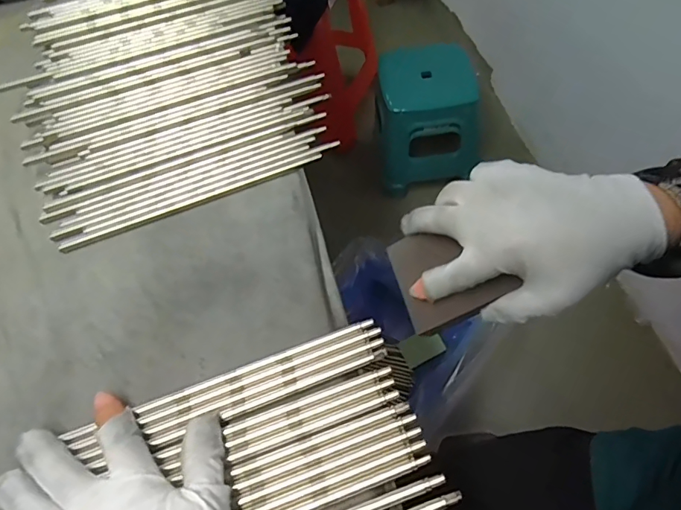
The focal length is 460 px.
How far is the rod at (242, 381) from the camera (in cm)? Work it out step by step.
Endpoints: (67, 445), (377, 328)
Real size: about 22.3 cm
Size in pixels = sqrt((377 - 67)^2 + (445 - 328)^2) = 331 px
Distance = focal length * real size / size in pixels = 460 * 22.3 / 331 = 31.0 cm
